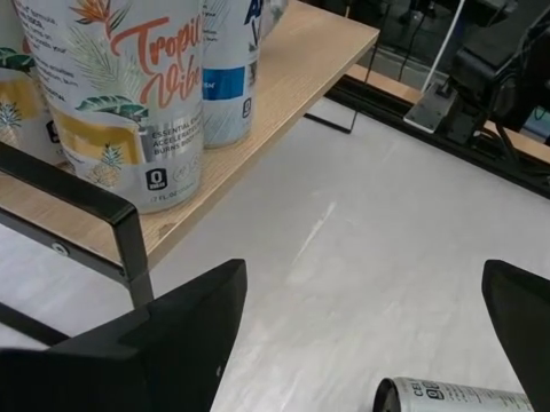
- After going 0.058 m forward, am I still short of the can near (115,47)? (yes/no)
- no
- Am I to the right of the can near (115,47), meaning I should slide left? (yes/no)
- yes
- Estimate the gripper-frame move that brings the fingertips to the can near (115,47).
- 0.076 m left, 0.064 m up and 0.026 m forward
